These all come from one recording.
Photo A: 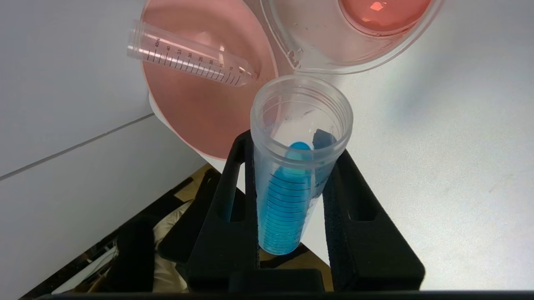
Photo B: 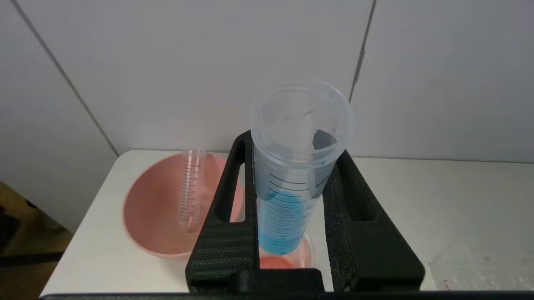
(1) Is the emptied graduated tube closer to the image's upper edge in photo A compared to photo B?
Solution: yes
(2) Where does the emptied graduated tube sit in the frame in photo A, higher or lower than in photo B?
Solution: higher
